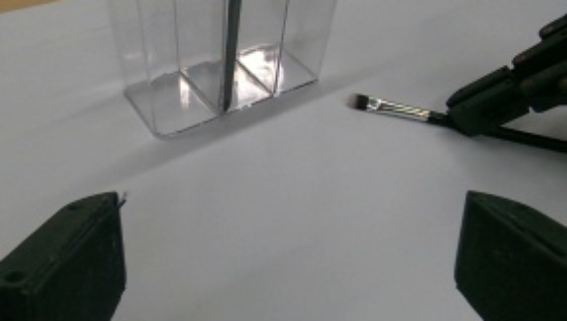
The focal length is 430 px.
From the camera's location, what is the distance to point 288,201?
0.772 ft

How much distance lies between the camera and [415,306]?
20.1cm

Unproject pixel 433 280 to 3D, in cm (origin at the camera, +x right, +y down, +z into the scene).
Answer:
(7.3, 5.9, 21.3)

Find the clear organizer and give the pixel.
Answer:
[221, 36]

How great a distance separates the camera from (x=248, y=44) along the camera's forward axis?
249mm

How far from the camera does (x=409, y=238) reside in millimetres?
228

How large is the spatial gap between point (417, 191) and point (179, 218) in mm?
135

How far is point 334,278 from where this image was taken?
8.10 inches

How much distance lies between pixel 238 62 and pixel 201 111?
0.037m

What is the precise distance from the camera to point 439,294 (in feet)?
0.680

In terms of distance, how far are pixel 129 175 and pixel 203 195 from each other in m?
0.043

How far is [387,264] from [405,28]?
9.49 inches

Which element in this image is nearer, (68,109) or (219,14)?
(219,14)

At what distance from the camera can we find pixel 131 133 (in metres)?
0.257

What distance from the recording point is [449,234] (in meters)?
0.234

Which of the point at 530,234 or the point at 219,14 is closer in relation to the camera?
the point at 530,234

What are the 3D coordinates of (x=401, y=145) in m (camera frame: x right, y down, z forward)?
(0.073, -0.009, 0.279)
